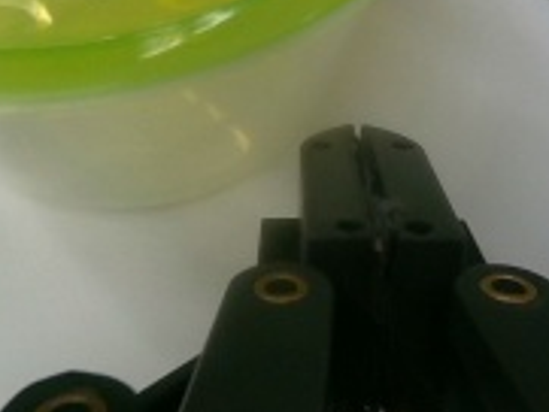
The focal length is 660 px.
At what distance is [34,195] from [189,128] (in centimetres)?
3.7

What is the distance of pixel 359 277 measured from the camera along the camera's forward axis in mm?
80

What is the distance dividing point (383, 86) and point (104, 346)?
0.079 metres

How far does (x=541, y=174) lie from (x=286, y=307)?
3.35 inches

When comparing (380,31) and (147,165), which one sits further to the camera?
(380,31)

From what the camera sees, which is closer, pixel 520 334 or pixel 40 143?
pixel 520 334

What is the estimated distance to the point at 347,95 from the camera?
143mm

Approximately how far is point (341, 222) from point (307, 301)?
14mm

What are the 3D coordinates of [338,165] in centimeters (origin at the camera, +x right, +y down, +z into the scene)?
(0.9, -0.6, 9.5)

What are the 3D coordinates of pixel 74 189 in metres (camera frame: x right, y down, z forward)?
(-0.039, -0.003, 0.129)

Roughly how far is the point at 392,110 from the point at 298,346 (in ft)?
0.287

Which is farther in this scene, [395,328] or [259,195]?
[259,195]

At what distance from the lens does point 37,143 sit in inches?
4.81

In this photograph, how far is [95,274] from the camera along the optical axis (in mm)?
126

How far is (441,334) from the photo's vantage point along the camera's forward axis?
79 millimetres

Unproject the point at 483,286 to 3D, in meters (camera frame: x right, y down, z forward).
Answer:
(0.023, 0.009, 0.073)

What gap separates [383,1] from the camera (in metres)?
0.155

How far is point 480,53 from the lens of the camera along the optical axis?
0.487 feet

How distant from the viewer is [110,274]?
0.126m

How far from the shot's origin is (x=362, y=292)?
0.080m

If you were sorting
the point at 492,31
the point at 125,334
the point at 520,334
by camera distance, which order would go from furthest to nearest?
1. the point at 492,31
2. the point at 125,334
3. the point at 520,334

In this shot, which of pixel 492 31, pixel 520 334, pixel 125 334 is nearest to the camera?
pixel 520 334
